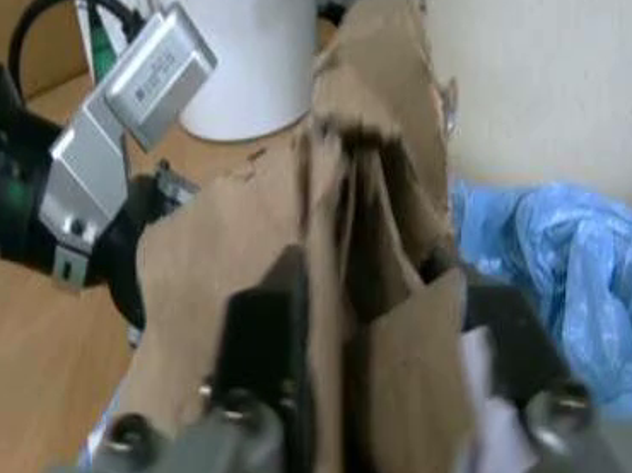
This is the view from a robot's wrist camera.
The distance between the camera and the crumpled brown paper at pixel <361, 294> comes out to 124 mm.
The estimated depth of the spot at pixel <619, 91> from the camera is 577 mm.
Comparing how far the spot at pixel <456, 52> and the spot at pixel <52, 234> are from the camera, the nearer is the spot at pixel <52, 234>.
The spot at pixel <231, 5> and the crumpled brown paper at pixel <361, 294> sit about 1052 mm from each other.
